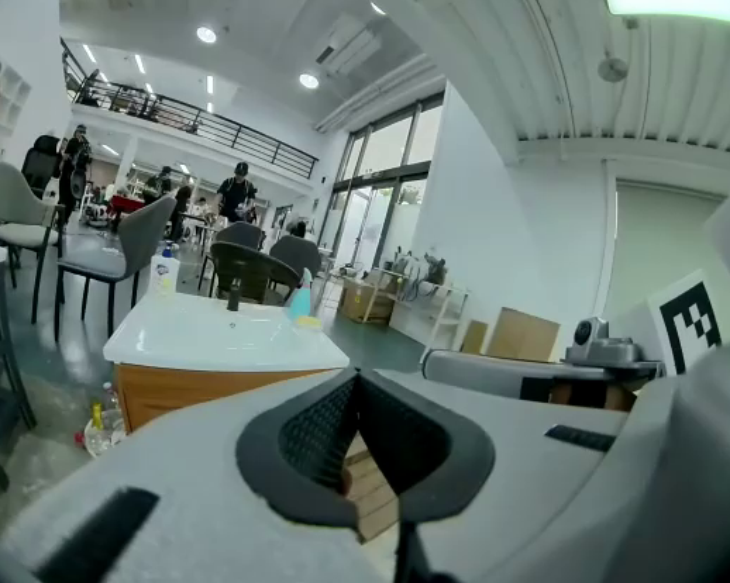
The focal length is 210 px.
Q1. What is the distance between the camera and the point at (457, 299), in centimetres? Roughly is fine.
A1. 224 centimetres, roughly.

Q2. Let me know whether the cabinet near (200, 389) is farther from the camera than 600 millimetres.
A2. No.

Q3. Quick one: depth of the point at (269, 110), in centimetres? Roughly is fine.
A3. Its depth is about 455 centimetres.

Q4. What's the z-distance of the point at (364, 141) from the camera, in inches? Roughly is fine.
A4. 181 inches from the camera.

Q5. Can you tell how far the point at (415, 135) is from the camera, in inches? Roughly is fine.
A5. 137 inches or so.

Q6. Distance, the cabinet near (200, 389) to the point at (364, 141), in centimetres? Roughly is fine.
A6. Around 585 centimetres.

